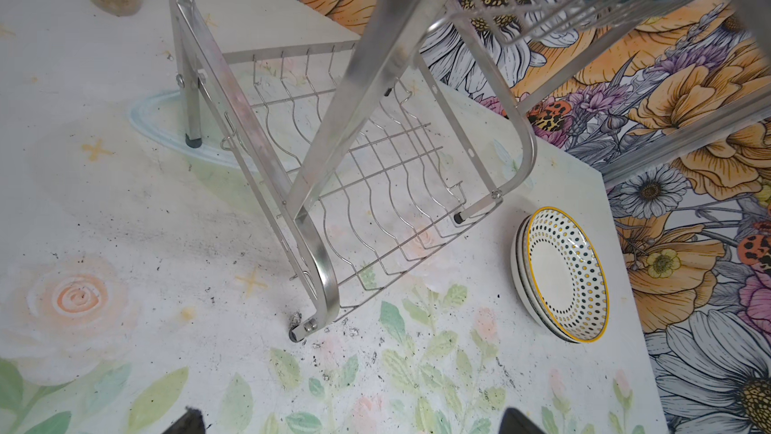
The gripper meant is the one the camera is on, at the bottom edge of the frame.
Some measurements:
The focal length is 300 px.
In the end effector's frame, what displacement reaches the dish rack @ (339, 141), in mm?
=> 7 mm left; 72 mm up; 71 mm forward.
